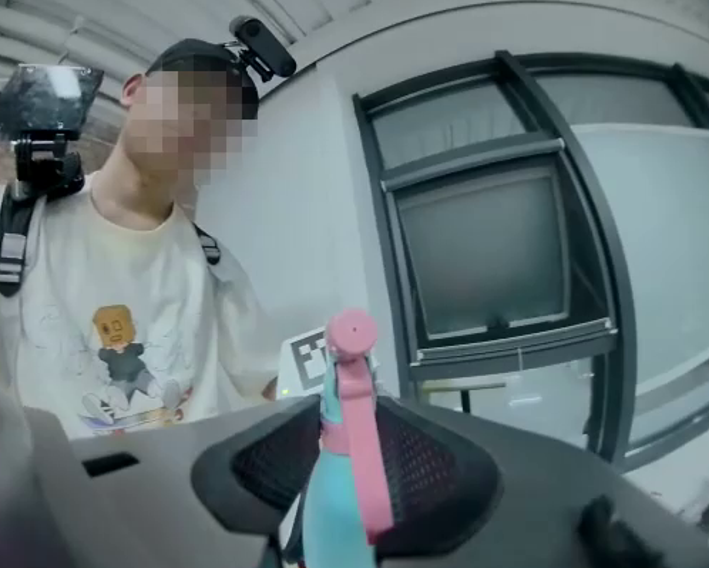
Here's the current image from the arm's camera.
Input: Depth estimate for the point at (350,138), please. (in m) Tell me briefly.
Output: The z-distance from the camera to the point at (350,138) is 0.828 m.
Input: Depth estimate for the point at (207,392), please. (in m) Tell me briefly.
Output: The z-distance from the camera to the point at (207,392) is 0.225 m.
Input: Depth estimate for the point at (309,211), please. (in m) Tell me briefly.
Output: The z-distance from the camera to the point at (309,211) is 0.764 m.
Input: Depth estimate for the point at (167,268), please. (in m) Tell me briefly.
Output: The z-distance from the camera to the point at (167,268) is 0.223 m.
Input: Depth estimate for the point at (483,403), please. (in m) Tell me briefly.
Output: The z-distance from the camera to the point at (483,403) is 1.518 m.
